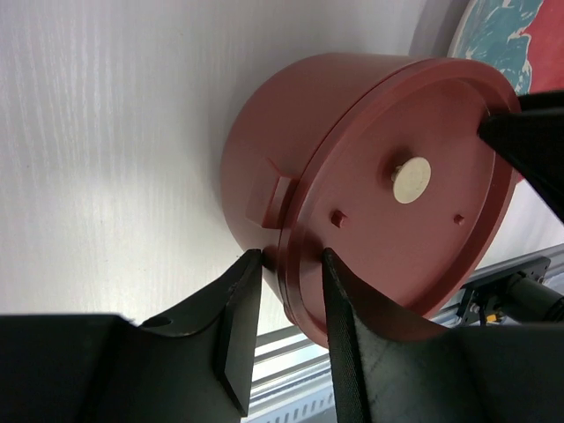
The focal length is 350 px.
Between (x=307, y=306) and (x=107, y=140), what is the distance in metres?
0.126

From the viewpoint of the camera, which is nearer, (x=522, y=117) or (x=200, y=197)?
(x=522, y=117)

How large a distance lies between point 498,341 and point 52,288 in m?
0.214

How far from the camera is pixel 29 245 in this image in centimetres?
17.1

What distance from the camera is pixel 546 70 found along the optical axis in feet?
1.010

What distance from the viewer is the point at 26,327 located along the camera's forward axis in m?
0.035

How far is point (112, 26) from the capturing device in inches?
5.93

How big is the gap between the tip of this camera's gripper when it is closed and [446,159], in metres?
0.086

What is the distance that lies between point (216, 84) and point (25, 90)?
0.278ft

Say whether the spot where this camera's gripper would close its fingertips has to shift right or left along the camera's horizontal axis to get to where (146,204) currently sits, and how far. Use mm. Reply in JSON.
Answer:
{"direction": "left", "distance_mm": 79}

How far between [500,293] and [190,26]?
0.496m

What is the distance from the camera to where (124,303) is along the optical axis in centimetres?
21.1

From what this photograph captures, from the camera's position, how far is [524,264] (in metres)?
0.492

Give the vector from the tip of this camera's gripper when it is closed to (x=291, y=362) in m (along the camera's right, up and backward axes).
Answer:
(0.003, -0.121, -0.171)

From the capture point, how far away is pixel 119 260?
0.649ft

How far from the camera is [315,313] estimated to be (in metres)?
0.155

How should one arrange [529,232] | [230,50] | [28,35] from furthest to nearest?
[529,232] → [230,50] → [28,35]

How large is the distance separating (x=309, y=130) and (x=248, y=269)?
0.055 meters

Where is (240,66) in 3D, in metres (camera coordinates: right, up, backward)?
(-0.025, 0.079, -0.185)

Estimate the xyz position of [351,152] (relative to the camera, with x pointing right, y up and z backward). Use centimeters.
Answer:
(2.4, 2.2, -12.8)

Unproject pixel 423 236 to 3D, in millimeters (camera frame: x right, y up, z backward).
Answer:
(71, -13, -178)

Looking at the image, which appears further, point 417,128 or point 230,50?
point 230,50

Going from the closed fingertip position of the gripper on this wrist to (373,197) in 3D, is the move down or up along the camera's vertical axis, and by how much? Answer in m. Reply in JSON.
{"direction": "up", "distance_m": 0.025}

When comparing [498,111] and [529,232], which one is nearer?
[498,111]

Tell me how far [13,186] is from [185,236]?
88mm

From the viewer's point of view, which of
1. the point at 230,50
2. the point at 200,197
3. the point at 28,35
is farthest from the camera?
the point at 200,197

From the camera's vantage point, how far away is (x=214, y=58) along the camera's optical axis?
0.177m
